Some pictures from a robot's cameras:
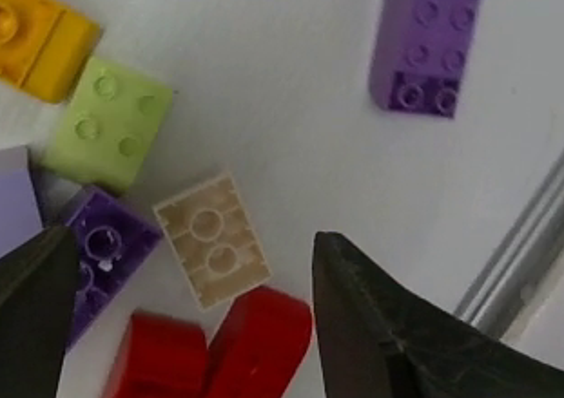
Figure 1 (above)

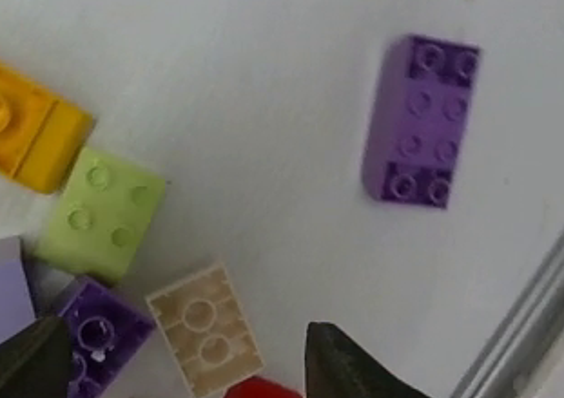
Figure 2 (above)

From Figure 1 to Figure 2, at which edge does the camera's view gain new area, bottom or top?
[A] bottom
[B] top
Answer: [B]
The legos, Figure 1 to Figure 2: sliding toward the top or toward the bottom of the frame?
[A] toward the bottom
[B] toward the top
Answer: [A]
